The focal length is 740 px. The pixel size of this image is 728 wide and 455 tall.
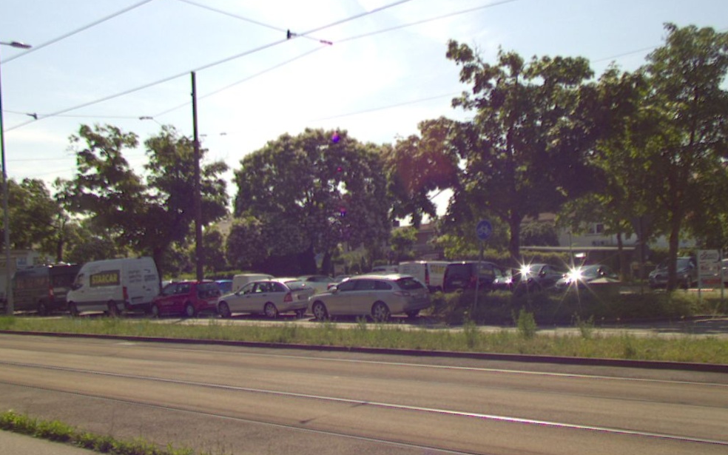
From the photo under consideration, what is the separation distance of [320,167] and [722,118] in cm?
3872

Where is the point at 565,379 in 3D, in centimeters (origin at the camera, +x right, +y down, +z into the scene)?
(271, 200, 992)

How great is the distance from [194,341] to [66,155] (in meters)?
23.3

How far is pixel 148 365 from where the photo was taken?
13704mm

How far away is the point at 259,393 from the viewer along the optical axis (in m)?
9.78

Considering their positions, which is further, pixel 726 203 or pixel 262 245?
pixel 262 245

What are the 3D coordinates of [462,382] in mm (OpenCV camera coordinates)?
(1371, 2086, 10167)

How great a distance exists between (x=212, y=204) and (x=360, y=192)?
2511 cm

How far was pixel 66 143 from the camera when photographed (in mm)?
37897

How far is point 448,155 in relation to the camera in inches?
1004

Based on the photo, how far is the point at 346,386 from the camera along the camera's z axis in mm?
10034

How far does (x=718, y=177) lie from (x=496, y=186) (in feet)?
28.7

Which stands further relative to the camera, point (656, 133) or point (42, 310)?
point (42, 310)

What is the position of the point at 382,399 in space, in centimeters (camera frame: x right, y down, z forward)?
(22, 204, 891)

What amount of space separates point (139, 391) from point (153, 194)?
27.7m

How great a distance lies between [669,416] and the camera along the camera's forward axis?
7.30m

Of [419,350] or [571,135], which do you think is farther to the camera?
[571,135]

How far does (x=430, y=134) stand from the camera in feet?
85.9

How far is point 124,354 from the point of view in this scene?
52.5ft

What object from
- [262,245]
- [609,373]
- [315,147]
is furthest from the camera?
[315,147]

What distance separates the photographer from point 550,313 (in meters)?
21.2

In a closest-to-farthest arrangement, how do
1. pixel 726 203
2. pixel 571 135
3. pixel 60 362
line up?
pixel 60 362
pixel 571 135
pixel 726 203

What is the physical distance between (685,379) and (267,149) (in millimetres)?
58002
